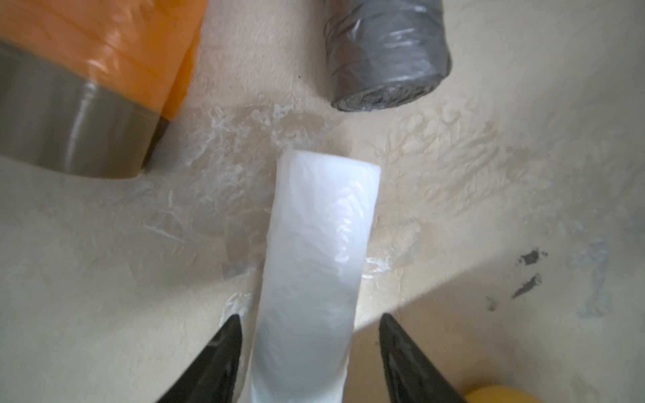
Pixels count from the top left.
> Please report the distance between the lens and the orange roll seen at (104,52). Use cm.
6.8 cm
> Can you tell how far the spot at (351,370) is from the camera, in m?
0.131 m
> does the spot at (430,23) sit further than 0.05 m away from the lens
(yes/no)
Yes
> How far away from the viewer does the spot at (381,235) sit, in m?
0.125 m
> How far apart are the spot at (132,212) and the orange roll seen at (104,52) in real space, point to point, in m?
0.063 m
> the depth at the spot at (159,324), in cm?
11.2 cm
